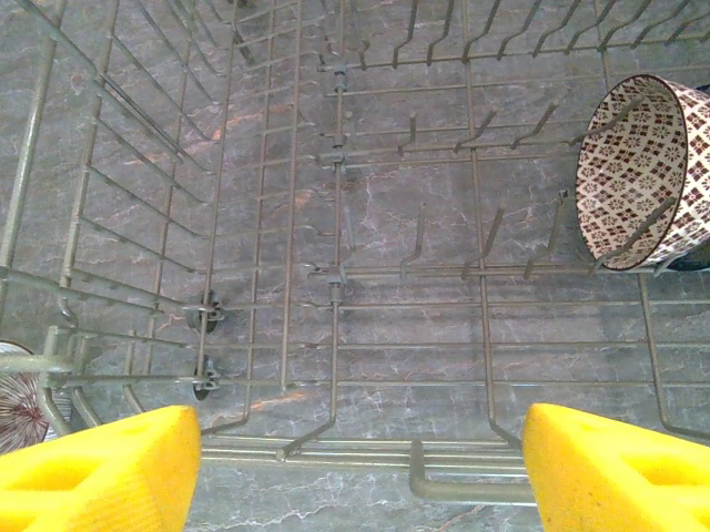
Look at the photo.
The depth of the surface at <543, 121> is 379 mm.
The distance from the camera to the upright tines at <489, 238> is 354 mm.
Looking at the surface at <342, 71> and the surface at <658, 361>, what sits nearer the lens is the surface at <658, 361>.
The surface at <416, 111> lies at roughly 397 mm from the camera.
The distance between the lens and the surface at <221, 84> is 435 mm.
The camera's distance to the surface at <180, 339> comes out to 368 mm.
